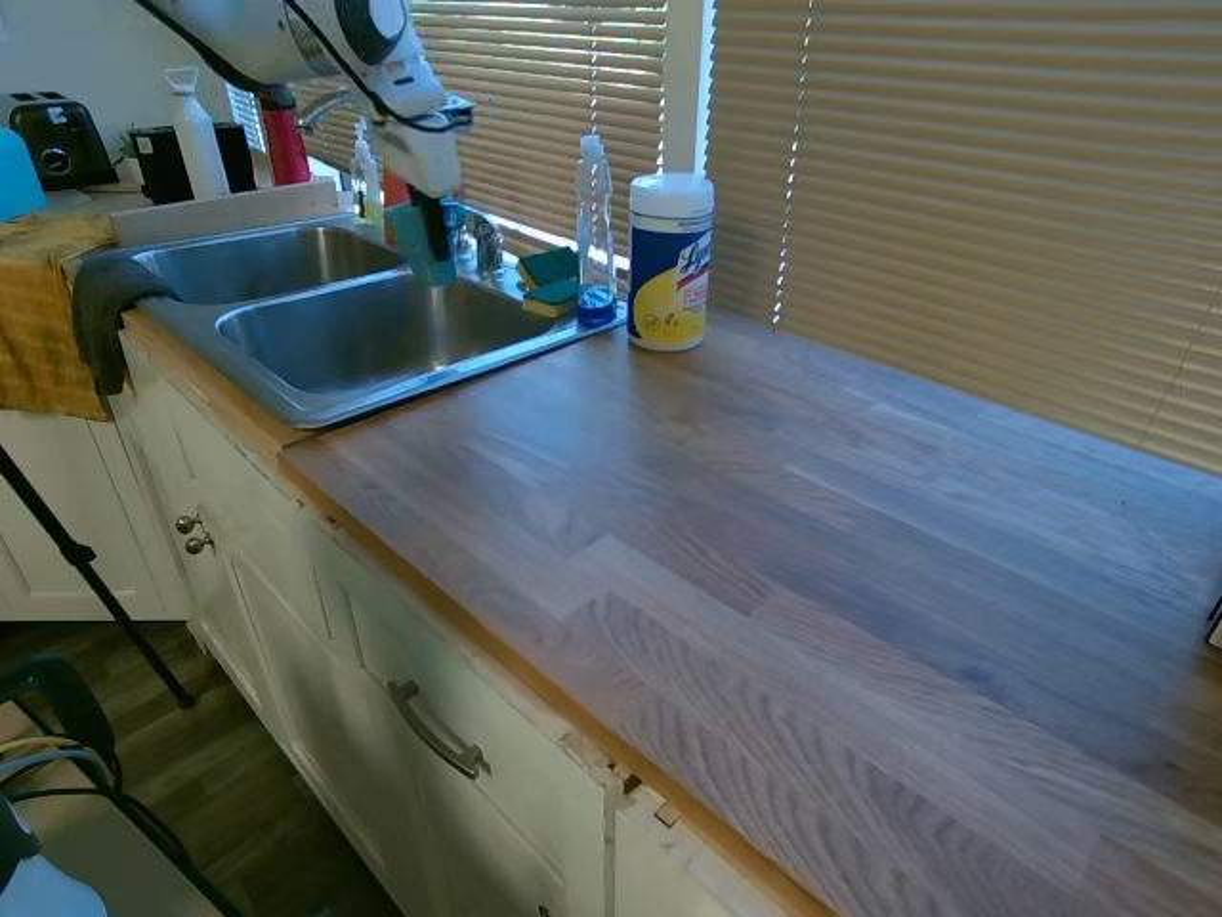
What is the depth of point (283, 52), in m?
0.67
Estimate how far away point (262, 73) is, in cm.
68.8
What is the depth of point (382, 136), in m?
0.85
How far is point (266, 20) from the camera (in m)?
0.65
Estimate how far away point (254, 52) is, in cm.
66.7
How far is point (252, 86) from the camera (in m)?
0.71
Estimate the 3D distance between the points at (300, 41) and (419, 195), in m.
0.21
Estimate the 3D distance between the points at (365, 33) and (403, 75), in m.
0.10
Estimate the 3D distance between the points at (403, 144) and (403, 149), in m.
0.006
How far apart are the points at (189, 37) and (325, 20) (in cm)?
11.8
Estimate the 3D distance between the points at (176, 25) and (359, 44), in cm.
14.5
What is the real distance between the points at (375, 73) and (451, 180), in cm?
12.3
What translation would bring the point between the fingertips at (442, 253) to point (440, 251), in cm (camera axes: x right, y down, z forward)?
0.0, 0.1, -1.2
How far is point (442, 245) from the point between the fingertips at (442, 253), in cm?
1.6
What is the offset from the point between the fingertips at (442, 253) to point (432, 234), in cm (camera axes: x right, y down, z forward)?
-0.4, -1.4, -3.1
